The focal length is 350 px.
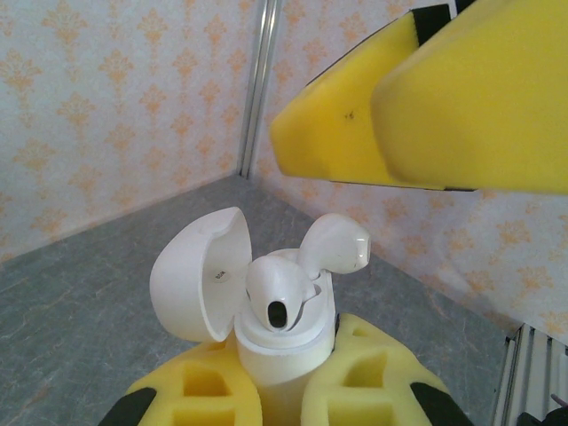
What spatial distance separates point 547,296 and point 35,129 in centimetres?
91.0

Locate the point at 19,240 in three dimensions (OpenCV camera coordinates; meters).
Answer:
(-0.432, 0.043, 0.573)

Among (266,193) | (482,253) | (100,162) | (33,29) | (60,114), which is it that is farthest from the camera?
(266,193)

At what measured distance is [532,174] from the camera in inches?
1.94

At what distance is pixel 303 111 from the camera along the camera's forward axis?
0.267ft

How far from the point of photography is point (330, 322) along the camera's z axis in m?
0.07

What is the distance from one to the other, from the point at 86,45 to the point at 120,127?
0.14m

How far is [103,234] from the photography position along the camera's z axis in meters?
0.65

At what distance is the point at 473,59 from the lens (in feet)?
0.15

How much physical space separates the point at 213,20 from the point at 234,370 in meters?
0.74

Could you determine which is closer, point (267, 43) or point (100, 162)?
point (100, 162)

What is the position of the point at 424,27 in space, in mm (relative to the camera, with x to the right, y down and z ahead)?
(44, -56, 104)

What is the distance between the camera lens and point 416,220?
73.7 centimetres

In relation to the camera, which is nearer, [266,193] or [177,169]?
[177,169]

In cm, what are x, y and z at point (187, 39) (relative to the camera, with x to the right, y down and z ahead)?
(-17.2, -32.6, 64.8)

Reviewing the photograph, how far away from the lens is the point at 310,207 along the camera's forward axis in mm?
896

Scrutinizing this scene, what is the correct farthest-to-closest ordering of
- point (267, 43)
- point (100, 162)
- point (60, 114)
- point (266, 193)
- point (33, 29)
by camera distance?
point (266, 193) > point (267, 43) > point (100, 162) > point (60, 114) > point (33, 29)

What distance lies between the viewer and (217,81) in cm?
75.7

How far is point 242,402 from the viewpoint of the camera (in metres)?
0.06

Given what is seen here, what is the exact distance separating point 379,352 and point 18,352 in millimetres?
531

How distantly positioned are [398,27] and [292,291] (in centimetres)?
7.8

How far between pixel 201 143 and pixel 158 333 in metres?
0.46

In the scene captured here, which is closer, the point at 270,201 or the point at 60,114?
the point at 60,114
